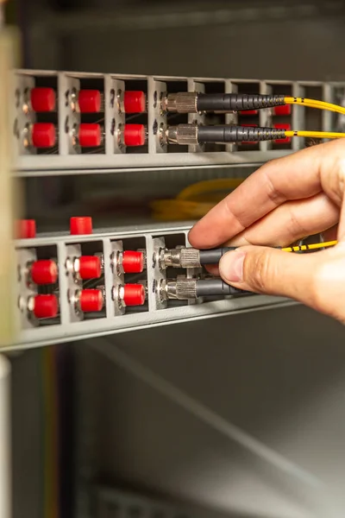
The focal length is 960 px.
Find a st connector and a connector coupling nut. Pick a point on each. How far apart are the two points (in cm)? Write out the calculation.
St connector: at (196, 288), depth ~ 49.4 cm
Connector coupling nut: at (182, 257), depth ~ 49.8 cm
Difference in the image plane ~ 1.7 cm
Depth difference = 49.8 - 49.4 = 0.4 cm
Total distance = sqrt(difference in the image plane**2 + depth difference**2) = sqrt(1.7**2 + 0.4**2) = 1.7 cm
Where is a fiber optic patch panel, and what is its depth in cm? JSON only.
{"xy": [106, 282], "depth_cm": 48.2}
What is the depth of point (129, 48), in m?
0.639
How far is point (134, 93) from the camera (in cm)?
48.8
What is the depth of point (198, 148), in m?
0.503
